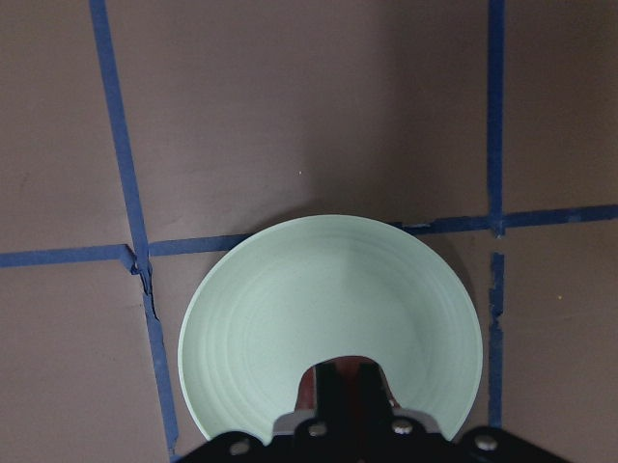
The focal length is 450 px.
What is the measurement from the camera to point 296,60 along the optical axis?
0.278 m

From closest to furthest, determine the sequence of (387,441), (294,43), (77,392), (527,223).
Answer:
(387,441), (294,43), (527,223), (77,392)

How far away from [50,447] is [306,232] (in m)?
0.256

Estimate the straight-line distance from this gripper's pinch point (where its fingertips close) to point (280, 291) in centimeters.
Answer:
15.0

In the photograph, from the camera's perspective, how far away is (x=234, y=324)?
0.307m

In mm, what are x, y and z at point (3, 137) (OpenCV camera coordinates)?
(-198, -62, 287)

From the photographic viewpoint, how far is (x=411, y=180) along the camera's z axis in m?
0.293

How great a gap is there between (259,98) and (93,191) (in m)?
0.125

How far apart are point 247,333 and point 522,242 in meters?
0.197

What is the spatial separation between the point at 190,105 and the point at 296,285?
5.33 inches

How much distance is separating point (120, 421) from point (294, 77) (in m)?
0.274

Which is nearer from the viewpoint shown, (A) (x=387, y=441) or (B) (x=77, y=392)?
(A) (x=387, y=441)

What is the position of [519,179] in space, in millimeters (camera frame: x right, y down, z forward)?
(136, -35, 293)

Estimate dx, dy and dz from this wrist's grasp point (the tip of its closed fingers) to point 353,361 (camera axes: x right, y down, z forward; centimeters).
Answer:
(0.3, -1.2, -0.2)

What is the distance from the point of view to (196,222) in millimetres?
299

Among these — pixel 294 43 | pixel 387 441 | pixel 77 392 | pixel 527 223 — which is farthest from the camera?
pixel 77 392

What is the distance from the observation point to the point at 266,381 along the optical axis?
0.319 meters

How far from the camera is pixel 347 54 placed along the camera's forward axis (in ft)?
0.908

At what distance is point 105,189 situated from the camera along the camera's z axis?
0.965 ft

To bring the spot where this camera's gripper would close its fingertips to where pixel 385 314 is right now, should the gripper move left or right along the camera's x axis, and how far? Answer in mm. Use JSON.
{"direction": "right", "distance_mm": 39}

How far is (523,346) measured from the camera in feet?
1.043

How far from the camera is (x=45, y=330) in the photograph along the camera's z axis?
1.032 ft

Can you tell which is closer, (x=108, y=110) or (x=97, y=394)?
(x=108, y=110)

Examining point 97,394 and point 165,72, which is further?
point 97,394

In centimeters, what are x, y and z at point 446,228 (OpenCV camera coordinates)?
(9.0, -0.3, 30.0)

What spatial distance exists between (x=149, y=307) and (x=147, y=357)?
3.9cm

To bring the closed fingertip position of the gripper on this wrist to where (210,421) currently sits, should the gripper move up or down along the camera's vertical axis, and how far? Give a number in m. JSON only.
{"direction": "down", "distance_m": 0.071}
